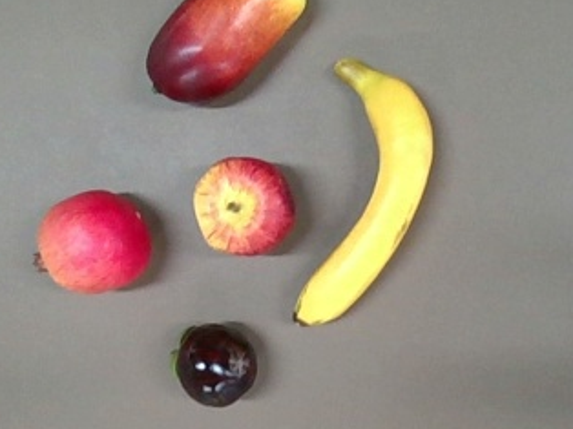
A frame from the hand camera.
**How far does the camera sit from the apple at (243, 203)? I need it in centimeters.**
47.5

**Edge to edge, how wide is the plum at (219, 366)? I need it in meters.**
0.060

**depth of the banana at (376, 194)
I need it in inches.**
19.3

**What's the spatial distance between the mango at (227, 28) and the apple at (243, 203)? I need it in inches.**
4.6

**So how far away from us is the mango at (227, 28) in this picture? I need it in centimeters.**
46.7

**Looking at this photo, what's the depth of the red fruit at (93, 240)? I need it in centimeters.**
49.3

